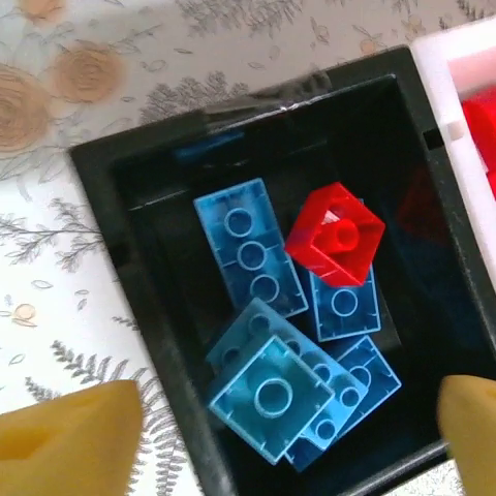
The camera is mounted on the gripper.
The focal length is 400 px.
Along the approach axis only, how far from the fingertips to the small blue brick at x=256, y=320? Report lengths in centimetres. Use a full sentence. Moving straight along its axis, the tool tip reaches the level of the small blue brick at x=256, y=320 after 6.0 cm.
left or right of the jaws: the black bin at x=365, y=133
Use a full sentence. Relative to the end effector, the black bin at x=365, y=133 falls on the right.
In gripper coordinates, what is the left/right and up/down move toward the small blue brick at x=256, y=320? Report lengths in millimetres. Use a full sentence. The alignment correction needed for the small blue brick at x=256, y=320 in the gripper frame is 13 mm left and 22 mm down.
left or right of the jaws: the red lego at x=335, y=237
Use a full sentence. The red lego at x=335, y=237 lies to the gripper's right.
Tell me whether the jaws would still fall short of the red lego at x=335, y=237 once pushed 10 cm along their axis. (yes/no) no
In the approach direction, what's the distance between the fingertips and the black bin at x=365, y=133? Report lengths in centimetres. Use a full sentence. Counting only the direction the gripper points, the black bin at x=365, y=133 is ahead of the jaw tips by 10.9 cm.
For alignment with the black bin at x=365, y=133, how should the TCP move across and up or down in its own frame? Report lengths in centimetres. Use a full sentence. In the end effector's frame, pointing the fingers straight at the black bin at x=365, y=133 calls for a shift of 3.3 cm right and 4.1 cm up.
